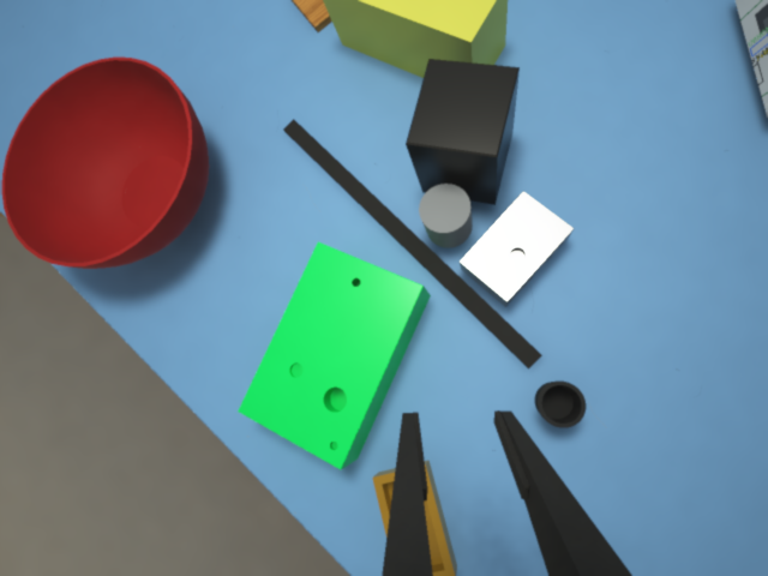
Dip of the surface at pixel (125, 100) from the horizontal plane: 61 degrees
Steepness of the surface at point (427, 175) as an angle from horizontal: 90 degrees
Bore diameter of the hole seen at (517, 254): 11 mm
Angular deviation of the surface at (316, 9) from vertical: 90 degrees
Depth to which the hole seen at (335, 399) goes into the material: 15 mm
